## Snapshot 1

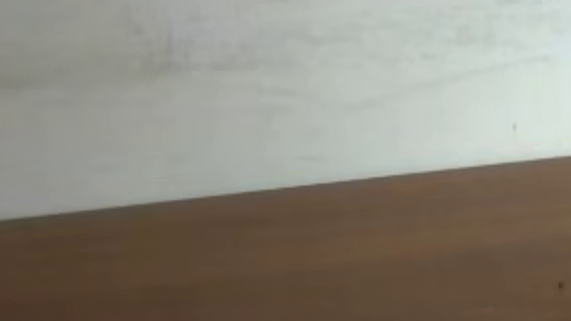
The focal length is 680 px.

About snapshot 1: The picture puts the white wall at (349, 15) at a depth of 0.588 m.
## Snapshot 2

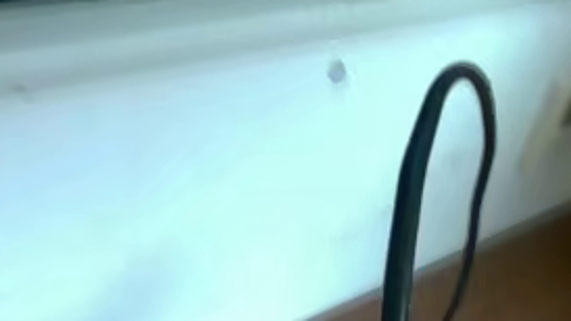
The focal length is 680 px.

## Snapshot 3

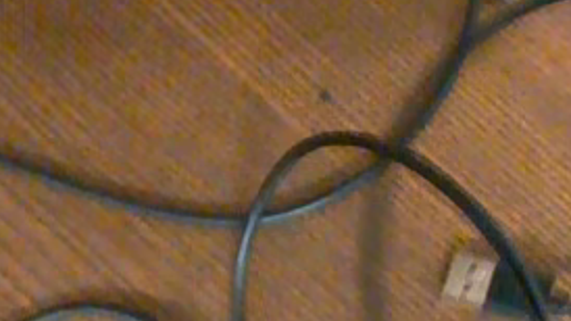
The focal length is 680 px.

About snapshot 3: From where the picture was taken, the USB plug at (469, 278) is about 0.195 m away.
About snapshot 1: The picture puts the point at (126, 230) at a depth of 0.610 m.
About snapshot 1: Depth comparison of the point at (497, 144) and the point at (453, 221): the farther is the point at (497, 144).
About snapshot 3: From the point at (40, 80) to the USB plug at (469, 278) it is 0.147 m.
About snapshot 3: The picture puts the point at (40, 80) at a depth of 0.230 m.
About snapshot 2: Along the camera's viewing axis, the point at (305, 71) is 0.559 m out.
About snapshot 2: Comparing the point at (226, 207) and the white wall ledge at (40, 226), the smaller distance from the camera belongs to the white wall ledge at (40, 226).
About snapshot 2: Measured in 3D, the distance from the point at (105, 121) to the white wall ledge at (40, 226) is 0.090 m.
